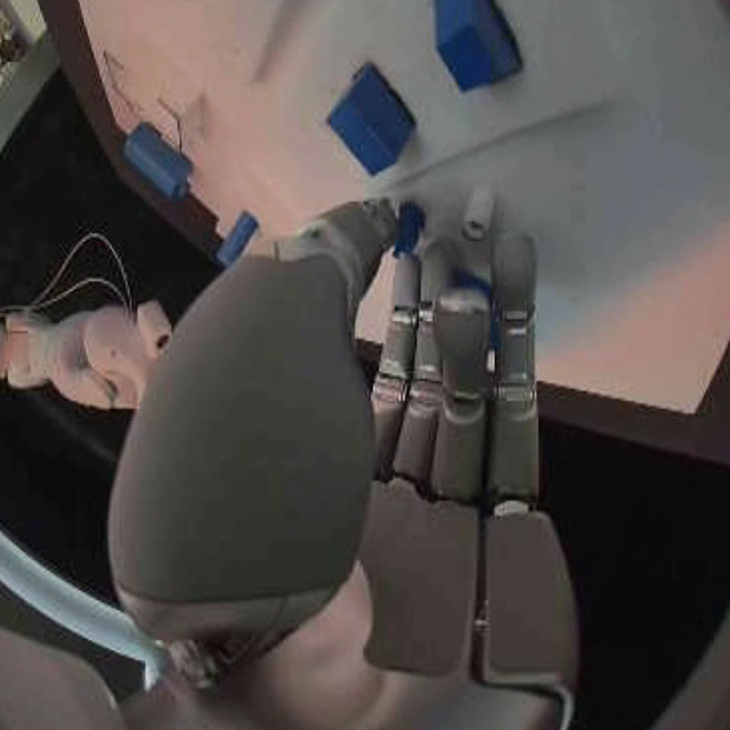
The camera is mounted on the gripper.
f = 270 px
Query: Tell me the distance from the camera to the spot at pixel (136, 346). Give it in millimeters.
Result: 254mm.
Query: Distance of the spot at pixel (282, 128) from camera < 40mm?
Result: Nope.
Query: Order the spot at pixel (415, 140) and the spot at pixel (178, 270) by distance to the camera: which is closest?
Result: The spot at pixel (415, 140).
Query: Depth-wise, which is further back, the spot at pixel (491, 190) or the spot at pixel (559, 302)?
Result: The spot at pixel (559, 302).
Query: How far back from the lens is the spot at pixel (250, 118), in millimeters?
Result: 107mm.
